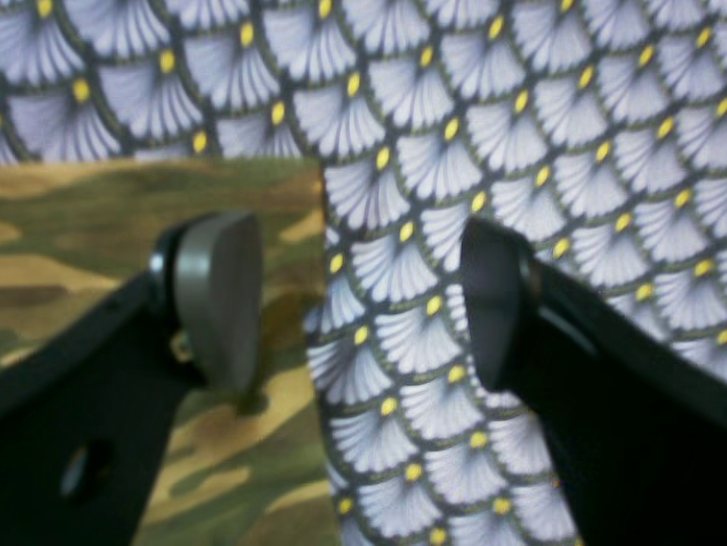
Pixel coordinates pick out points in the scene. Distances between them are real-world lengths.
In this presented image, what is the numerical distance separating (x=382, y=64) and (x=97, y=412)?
131 millimetres

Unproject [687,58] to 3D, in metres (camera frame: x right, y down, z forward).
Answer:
(0.124, -0.082, 0.158)

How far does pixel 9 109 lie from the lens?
12.7 cm

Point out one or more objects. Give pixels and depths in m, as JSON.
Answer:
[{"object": "T-shirt", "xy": [26, 249], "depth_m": 0.130}]

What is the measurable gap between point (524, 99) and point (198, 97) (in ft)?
0.371

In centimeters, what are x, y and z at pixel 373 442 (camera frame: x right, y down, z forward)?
(0.4, 6.1, 15.0)

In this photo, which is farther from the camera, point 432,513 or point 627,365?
point 432,513

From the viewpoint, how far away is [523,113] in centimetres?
15.0

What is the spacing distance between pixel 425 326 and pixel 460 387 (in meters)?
0.027

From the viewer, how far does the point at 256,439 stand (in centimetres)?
14.1

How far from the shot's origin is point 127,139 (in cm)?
13.2

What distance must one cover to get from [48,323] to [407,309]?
0.388 feet

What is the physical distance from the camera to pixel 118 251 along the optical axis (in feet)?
0.438

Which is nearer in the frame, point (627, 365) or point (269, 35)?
point (627, 365)

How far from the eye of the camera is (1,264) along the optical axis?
12.9 cm

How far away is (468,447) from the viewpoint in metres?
0.155

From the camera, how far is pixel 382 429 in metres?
0.150
